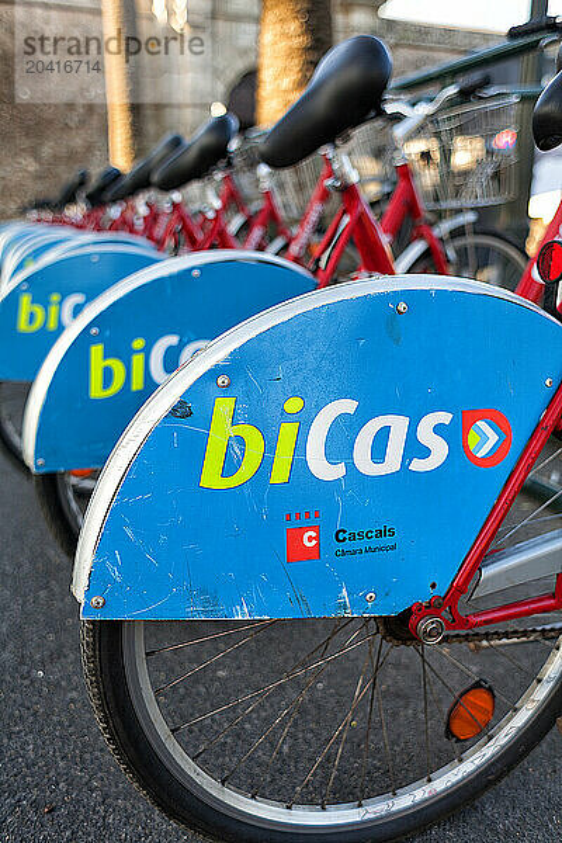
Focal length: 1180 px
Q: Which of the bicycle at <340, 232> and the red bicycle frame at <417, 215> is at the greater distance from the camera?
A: red bicycle frame
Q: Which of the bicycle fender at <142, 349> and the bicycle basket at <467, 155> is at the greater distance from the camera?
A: bicycle basket
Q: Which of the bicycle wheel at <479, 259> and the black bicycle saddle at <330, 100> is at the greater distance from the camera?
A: bicycle wheel
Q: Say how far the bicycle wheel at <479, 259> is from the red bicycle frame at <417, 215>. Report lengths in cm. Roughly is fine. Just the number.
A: 53
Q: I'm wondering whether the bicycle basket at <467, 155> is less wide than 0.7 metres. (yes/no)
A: yes
